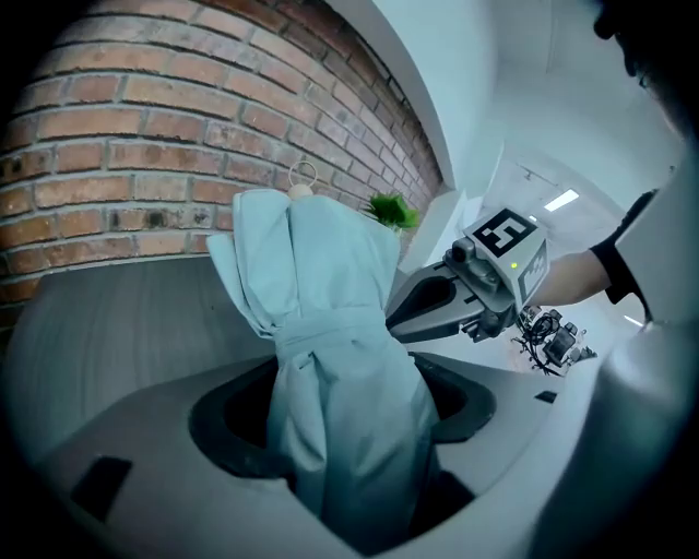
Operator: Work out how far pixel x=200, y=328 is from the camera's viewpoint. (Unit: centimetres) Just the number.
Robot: 18.7
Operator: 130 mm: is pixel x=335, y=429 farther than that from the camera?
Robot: no
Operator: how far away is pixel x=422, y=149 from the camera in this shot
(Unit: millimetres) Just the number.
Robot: 718
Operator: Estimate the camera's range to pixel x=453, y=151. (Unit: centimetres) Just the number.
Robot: 68.6
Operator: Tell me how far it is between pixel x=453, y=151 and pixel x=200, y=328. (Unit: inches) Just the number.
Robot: 47.8
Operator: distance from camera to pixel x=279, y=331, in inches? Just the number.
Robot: 3.1
